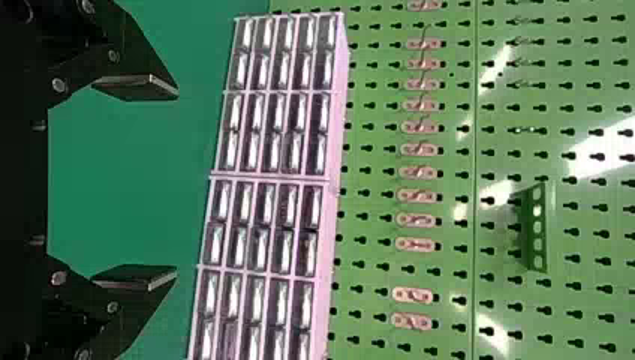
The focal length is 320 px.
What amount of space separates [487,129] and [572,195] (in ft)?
0.66

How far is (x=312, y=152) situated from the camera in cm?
57.1

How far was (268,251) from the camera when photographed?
547mm

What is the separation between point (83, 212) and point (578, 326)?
791mm

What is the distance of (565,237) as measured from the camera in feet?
1.98

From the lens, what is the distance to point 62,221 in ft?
1.08

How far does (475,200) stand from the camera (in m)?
0.65

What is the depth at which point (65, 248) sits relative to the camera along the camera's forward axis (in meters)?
0.34

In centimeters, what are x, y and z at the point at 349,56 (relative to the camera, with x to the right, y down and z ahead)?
(7.0, -29.0, 73.9)

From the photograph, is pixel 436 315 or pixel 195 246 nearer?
pixel 195 246

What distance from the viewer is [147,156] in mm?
445

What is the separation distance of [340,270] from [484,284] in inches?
10.93

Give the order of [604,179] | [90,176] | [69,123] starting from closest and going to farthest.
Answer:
[69,123]
[90,176]
[604,179]

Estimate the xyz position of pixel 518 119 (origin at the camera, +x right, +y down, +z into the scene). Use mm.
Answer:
(410, -131, 658)

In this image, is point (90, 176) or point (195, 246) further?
point (195, 246)

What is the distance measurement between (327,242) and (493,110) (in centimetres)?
44.4

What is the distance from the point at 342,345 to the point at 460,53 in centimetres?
66.8

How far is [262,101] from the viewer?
605 millimetres

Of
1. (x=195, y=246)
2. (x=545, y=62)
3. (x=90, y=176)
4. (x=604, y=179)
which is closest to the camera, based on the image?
(x=90, y=176)

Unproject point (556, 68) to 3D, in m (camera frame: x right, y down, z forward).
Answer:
(0.492, -0.238, 0.663)

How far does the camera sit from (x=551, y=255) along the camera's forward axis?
0.54 metres

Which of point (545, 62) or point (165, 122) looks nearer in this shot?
point (165, 122)
